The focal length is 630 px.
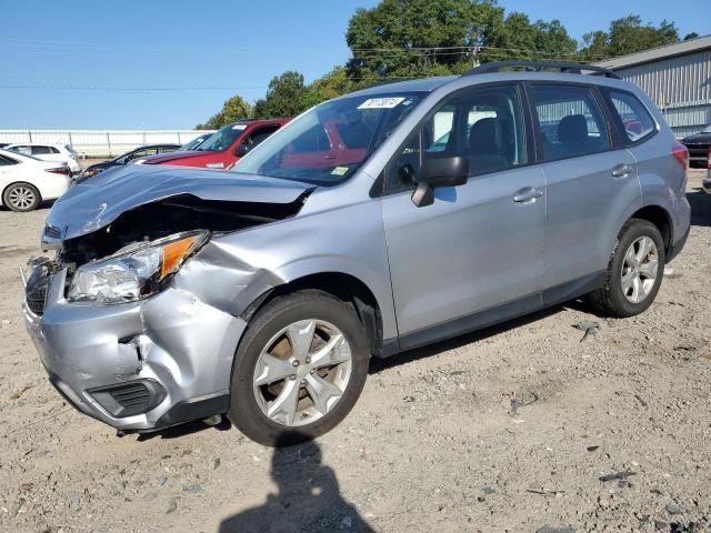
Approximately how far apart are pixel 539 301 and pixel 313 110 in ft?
6.92

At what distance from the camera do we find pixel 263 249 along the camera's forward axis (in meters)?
2.98

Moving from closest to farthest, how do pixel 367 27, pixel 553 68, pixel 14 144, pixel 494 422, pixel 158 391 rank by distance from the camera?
pixel 158 391
pixel 494 422
pixel 553 68
pixel 14 144
pixel 367 27

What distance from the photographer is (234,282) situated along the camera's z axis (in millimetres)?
2900

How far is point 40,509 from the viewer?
2.83m

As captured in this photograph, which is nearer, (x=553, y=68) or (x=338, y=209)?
(x=338, y=209)

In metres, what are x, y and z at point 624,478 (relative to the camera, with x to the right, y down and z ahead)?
(1.23, 0.96, 2.88)

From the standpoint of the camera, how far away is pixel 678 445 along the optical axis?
3.13 meters

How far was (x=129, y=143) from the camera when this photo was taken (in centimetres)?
5428

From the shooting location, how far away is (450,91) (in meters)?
3.82

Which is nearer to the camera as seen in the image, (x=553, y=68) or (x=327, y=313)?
(x=327, y=313)

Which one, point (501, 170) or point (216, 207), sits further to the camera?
point (501, 170)

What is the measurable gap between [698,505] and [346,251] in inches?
75.7

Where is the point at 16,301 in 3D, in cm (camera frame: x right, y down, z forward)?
(-337, 35, 627)

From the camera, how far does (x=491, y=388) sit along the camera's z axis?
3.89 meters

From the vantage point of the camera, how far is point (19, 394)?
404 cm

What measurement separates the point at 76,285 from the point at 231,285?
28.6 inches

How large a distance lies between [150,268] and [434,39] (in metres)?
67.5

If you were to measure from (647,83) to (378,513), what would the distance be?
117 feet

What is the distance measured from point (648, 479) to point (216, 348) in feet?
6.71

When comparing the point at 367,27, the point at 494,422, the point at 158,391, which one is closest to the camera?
the point at 158,391

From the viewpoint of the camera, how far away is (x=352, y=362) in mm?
3357

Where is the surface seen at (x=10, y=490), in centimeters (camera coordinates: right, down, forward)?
(-163, 106, 298)
